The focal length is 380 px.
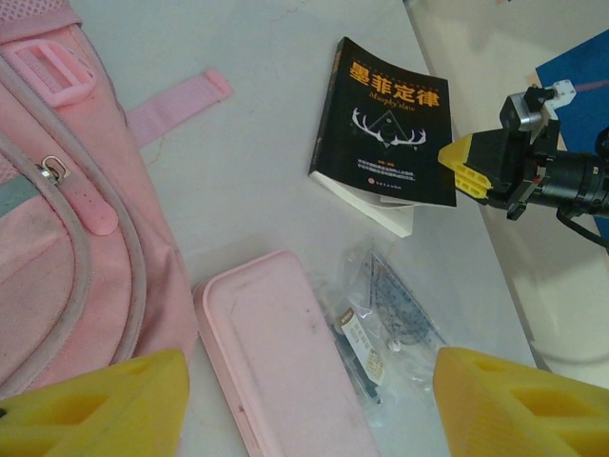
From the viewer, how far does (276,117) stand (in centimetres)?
36.1

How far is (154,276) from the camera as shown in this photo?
19.9 centimetres

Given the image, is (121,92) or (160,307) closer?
(160,307)

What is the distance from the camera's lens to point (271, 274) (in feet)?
0.895

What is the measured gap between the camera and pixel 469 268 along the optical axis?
1.723 feet

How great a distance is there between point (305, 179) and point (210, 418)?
0.219m

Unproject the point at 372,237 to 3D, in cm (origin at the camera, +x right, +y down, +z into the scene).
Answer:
(7.3, 1.0, 40.6)

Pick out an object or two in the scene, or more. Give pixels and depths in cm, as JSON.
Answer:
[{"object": "student bag", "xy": [57, 238], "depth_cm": 17.1}]

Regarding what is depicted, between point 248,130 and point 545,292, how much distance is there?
0.556m

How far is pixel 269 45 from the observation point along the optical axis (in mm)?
382

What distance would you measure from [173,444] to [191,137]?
24.9 centimetres

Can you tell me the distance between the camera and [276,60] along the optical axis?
0.383 meters

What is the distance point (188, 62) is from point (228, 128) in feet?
0.206

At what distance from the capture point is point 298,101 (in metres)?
0.388

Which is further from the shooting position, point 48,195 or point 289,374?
point 289,374

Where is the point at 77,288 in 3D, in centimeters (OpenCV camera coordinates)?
(-10.5, 2.8, 17.1)

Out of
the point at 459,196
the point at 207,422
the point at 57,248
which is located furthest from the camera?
the point at 459,196

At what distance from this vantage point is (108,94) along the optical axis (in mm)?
208
